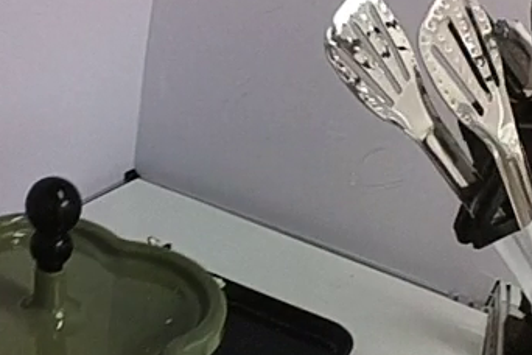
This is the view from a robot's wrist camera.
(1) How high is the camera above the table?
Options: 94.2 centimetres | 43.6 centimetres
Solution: 43.6 centimetres
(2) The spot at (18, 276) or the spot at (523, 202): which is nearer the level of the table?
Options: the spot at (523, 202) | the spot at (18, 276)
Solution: the spot at (18, 276)
